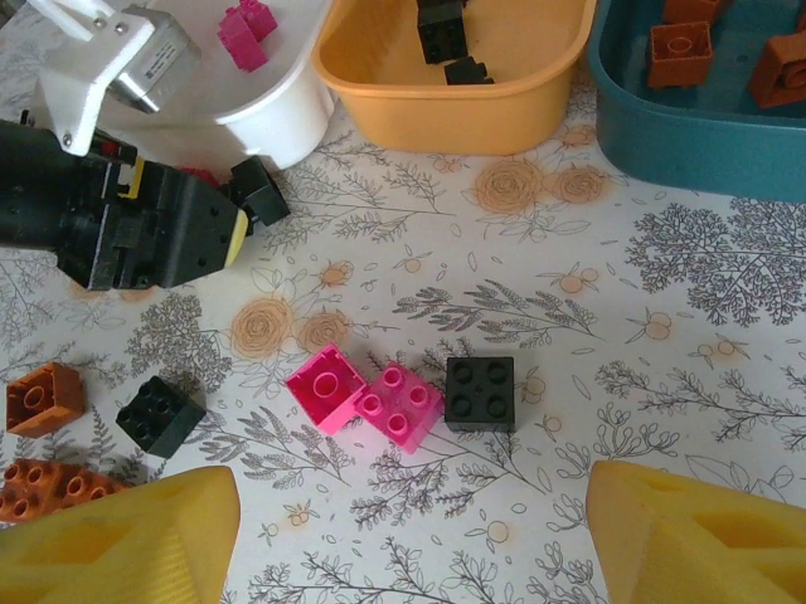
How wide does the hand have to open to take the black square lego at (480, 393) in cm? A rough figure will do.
3 centimeters
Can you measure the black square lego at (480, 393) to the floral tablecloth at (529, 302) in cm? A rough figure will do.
6 centimeters
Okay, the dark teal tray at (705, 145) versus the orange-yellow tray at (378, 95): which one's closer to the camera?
the dark teal tray
